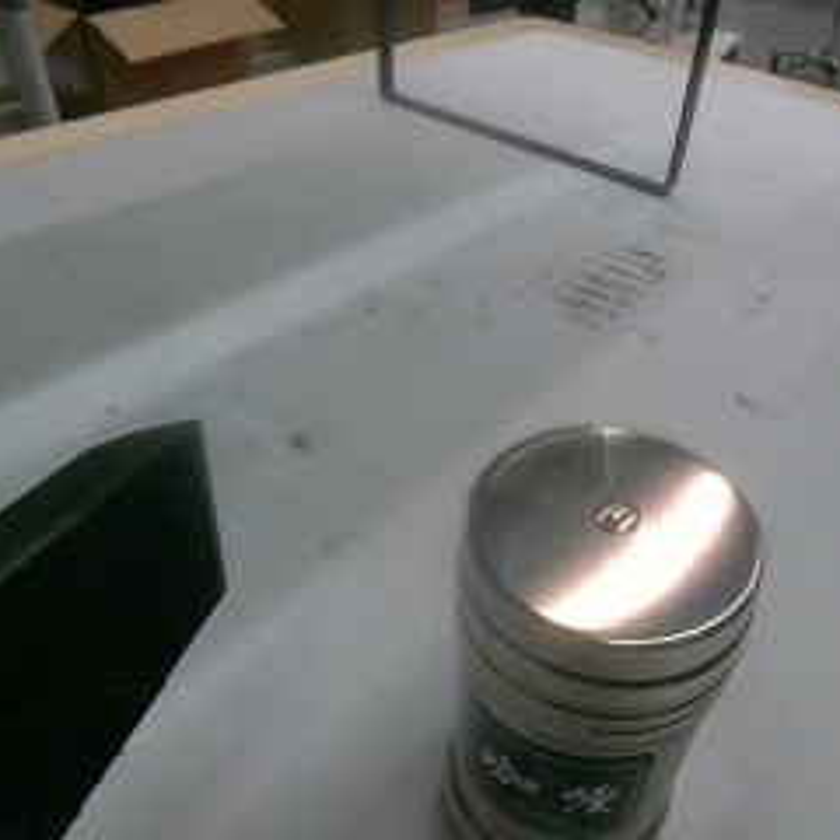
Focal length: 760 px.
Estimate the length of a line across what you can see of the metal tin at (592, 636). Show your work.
Actual size ≈ 3.6 cm
Edge pixels: (461, 628), (741, 646)
Apparent size = √((741 − 461)² + (646 − 628)²) = 281 px
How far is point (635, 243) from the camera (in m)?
0.34
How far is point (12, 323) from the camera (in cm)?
25.7
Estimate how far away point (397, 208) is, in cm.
35.1
